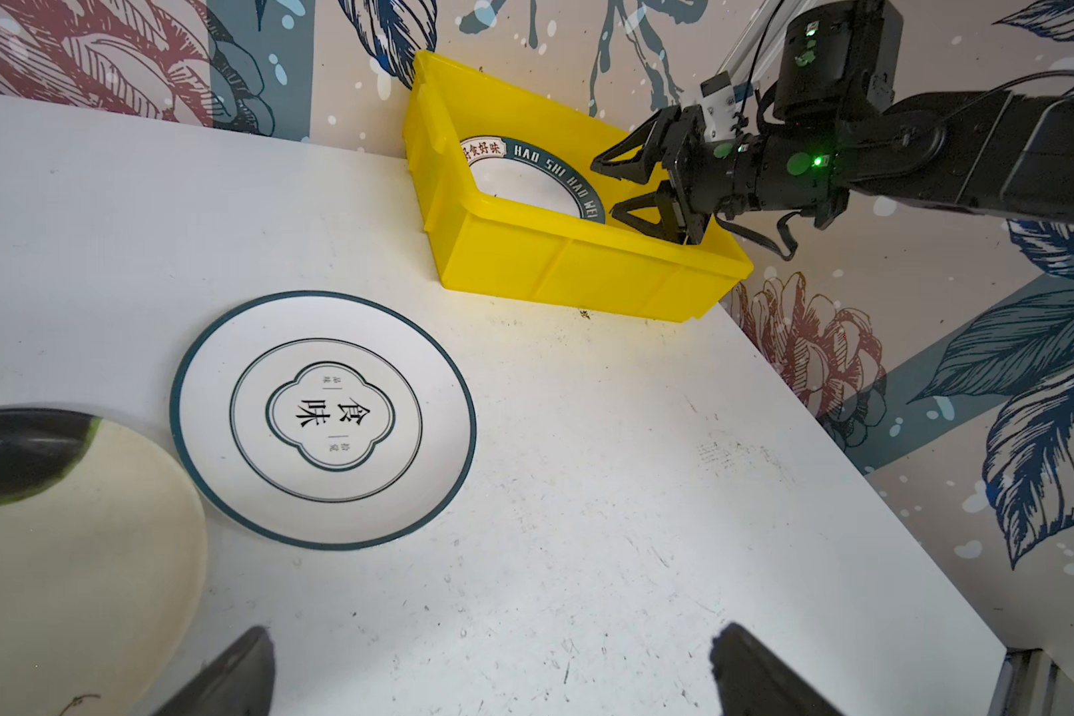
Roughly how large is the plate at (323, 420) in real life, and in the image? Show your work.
True span ≈ 18.2 cm
Edges: (171, 419), (475, 419)
Apparent span = 475 - 171 = 304 px
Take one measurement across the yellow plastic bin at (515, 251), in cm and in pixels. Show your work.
True span ≈ 38.7 cm
Edges: (408, 157), (731, 287)
Apparent span = √((731 - 408)² + (287 - 157)²) = 348 px
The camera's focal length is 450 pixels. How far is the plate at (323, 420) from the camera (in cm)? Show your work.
Depth = focal length × true span / apparent span = 450 × 18.2 / 304 = 26.9 cm
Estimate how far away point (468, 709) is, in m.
0.233
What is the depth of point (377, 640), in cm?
23.5
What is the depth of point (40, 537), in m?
0.203
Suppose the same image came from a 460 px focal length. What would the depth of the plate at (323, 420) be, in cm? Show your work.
Depth = focal length × true span / apparent span = 460 × 18.2 / 304 = 27.5 cm
